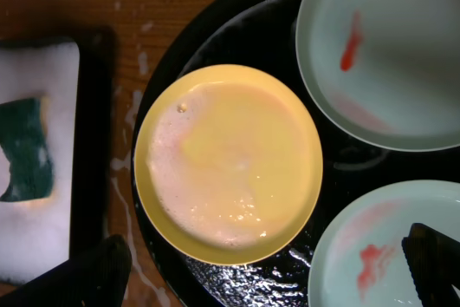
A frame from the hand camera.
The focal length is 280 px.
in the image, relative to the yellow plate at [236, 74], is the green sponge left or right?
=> left
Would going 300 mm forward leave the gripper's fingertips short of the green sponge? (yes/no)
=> no
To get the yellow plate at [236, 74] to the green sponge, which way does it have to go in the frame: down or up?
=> down
